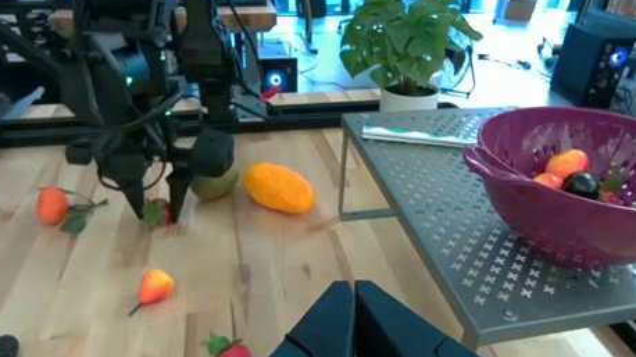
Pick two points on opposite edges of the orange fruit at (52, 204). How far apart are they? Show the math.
True size ≈ 4.4 cm
Endpoints: (52, 188), (52, 224)
Size in the image = 224 - 188 = 36 px
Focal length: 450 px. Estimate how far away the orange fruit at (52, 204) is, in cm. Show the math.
Distance from the camera = focal length × true size / size in the image = 450 × 4.4 / 36 = 55.0 cm
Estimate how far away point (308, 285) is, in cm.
47.6
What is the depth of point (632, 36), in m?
2.884
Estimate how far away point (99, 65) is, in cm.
39.0
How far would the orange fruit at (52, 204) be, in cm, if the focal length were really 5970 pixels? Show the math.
Distance from the camera = focal length × true size / size in the image = 5970 × 4.4 / 36 = 729.7 cm
